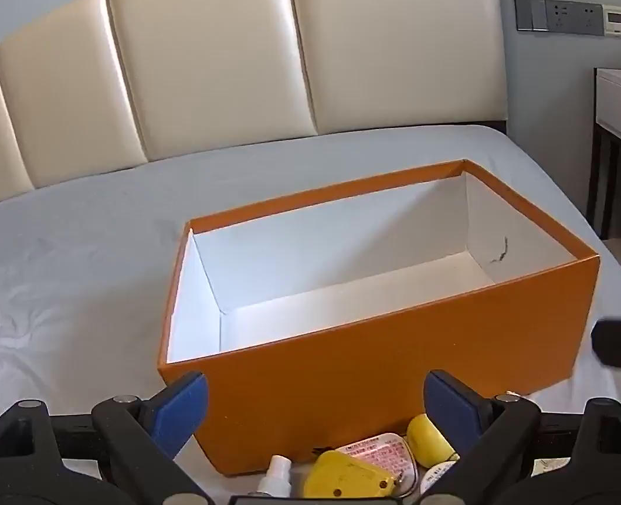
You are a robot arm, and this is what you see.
Is distance camera to the spot at pixel (170, 55) smaller than 2 meters? (Y/N)
Y

What's the depth of the spot at pixel (418, 345) in this frame in m?
Close to 0.218 meters.

Looking at this photo, would you say the spot at pixel (606, 135) is nearer to the camera than the spot at pixel (306, 331)? (Y/N)
N

Give me the depth of the spot at pixel (338, 479). Measure in m.
About 0.216 meters from the camera.

Work out how far the spot at pixel (66, 31) is from the camera's viewpoint. Measure in m.
Roughly 0.905 meters.

Quick one: depth of the spot at pixel (221, 163) in m?
Around 0.930 meters.

